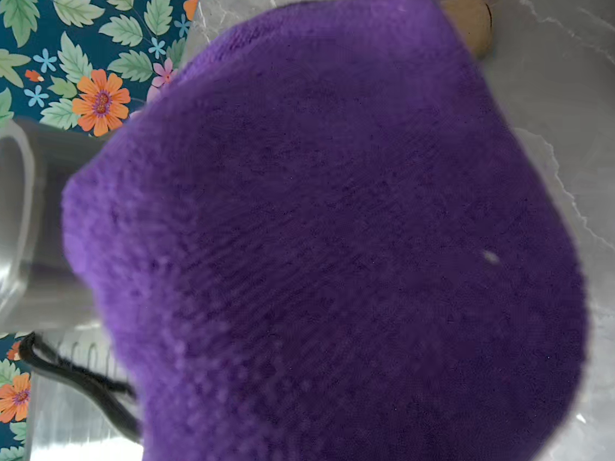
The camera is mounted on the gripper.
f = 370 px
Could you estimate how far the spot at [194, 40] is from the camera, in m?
approximately 0.618 m
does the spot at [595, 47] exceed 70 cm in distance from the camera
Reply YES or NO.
NO
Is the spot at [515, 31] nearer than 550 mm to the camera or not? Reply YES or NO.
YES
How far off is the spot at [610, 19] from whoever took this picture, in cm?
approximately 30.3 cm
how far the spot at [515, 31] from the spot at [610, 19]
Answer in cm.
approximately 6.9 cm
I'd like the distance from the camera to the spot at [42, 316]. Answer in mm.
approximately 127 mm
